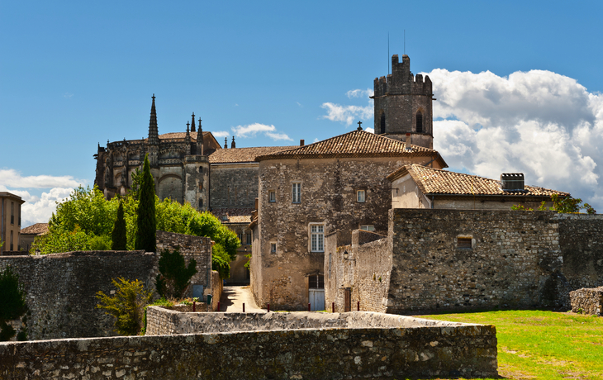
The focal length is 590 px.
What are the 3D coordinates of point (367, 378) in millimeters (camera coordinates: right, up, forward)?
(978, -2776, 8727)

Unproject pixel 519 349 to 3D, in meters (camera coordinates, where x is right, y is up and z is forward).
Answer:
(4.34, -3.16, 11.80)

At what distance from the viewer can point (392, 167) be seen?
36875mm

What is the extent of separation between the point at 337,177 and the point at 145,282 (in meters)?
14.9

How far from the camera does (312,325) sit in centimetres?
1334

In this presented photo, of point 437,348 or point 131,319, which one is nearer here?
point 437,348

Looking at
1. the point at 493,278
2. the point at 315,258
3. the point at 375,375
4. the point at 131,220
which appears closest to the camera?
the point at 375,375

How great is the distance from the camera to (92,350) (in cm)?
816

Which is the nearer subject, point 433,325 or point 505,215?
point 433,325

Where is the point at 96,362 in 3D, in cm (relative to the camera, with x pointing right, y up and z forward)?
(-282, -237, 815)

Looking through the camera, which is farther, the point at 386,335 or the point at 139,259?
the point at 139,259

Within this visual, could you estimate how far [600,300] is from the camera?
1781 cm

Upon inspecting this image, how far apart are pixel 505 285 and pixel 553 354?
10.4 m

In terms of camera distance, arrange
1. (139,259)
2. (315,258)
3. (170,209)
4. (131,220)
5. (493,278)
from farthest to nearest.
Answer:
1. (170,209)
2. (131,220)
3. (315,258)
4. (139,259)
5. (493,278)

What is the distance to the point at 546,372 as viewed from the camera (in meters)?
9.55

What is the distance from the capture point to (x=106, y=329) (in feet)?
90.1

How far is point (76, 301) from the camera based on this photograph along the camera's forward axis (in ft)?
90.8

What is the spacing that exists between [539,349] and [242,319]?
261 inches

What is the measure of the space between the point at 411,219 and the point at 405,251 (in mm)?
1165

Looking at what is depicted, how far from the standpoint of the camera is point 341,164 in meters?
37.4

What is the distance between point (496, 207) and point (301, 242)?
46.9ft

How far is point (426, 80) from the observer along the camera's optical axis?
2916 inches

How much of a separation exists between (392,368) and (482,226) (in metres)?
13.4
